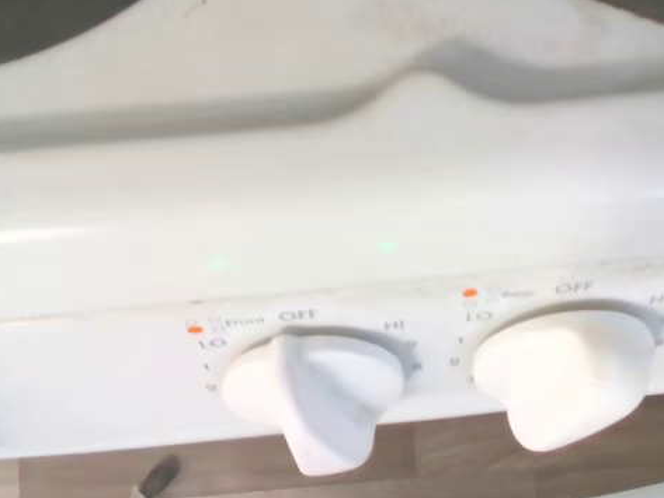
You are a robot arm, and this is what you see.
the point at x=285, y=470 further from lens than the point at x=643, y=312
Yep
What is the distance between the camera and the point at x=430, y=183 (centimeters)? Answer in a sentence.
It's 18 centimetres away.
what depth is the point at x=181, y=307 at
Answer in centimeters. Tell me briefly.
Depth: 21 centimetres.
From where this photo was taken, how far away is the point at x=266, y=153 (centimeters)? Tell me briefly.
Estimated at 19 centimetres.
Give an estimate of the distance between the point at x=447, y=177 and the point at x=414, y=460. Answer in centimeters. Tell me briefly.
~96 centimetres
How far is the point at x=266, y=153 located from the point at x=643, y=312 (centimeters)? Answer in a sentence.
They're about 11 centimetres apart.
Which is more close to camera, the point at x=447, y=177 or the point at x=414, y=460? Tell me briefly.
Going with the point at x=447, y=177.
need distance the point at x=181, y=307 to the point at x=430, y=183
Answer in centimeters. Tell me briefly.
About 7 centimetres apart.
